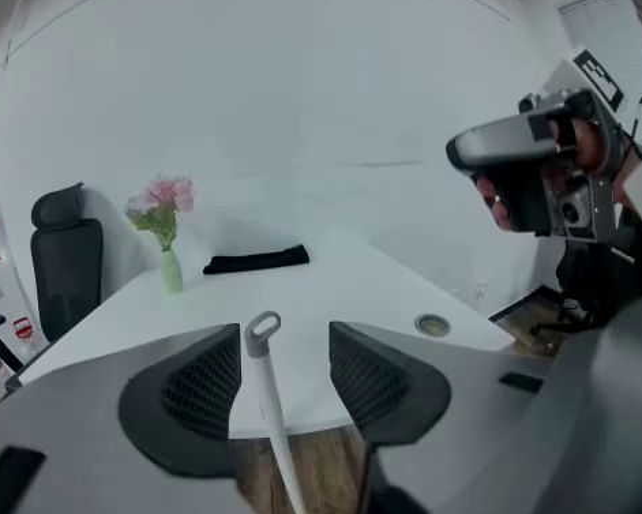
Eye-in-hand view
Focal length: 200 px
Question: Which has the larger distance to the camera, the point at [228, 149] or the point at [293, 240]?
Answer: The point at [293, 240]

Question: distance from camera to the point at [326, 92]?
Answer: 61 cm

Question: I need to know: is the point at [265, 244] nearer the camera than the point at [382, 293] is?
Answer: No

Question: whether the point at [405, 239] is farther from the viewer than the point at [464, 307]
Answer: Yes

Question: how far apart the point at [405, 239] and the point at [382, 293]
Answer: 48 cm

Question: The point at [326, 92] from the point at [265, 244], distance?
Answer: 62 cm

